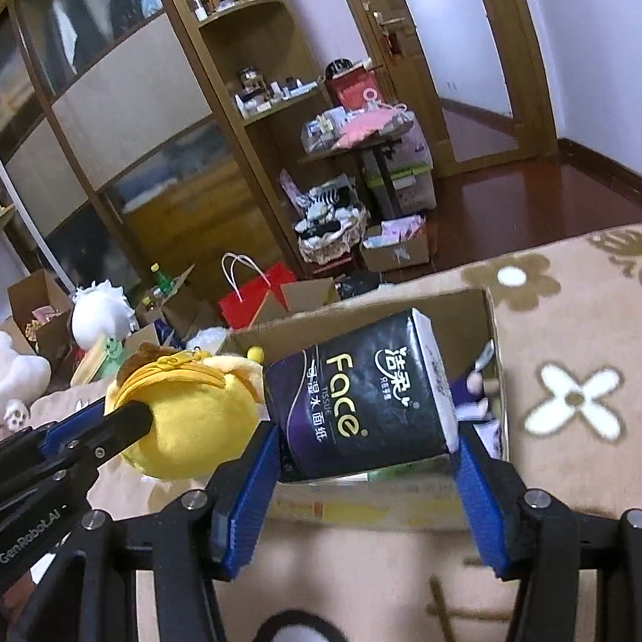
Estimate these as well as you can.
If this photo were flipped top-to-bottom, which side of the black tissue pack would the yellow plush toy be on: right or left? left
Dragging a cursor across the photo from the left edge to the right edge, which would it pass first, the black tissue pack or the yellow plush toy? the yellow plush toy
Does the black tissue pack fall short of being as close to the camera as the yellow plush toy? no
